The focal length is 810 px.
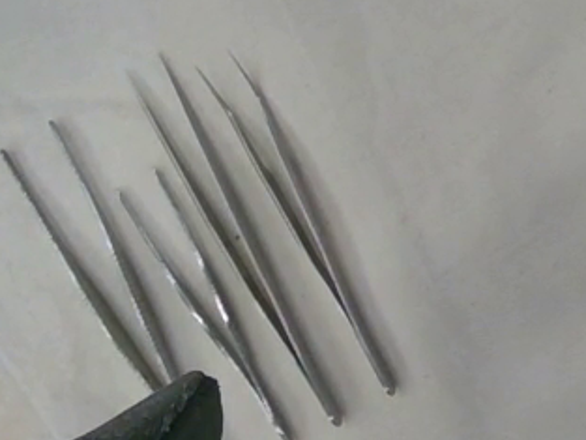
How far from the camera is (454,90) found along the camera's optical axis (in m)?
0.26

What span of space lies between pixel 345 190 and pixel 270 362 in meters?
0.06

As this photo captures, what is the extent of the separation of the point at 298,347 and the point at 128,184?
0.08 meters

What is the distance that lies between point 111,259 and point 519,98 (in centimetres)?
14.4

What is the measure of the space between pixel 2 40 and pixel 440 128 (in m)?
0.15

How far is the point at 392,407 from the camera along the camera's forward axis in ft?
0.87

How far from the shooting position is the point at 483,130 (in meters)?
0.25

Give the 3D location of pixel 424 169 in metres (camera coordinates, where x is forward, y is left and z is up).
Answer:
(0.259, -0.043, 0.016)

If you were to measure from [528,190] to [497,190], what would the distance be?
0.033 feet

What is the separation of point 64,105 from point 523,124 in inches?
5.90

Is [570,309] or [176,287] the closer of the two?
[570,309]

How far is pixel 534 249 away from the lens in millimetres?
252

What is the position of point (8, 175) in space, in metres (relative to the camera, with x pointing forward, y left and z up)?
(0.290, 0.093, 0.014)

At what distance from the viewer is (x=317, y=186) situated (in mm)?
267

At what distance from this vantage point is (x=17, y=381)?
29.3 cm

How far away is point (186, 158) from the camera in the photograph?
276 mm

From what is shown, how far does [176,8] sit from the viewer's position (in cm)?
27.4

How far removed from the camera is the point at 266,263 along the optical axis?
272mm

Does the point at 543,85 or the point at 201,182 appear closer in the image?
the point at 543,85

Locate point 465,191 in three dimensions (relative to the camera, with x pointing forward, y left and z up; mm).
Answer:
(256, -56, 9)
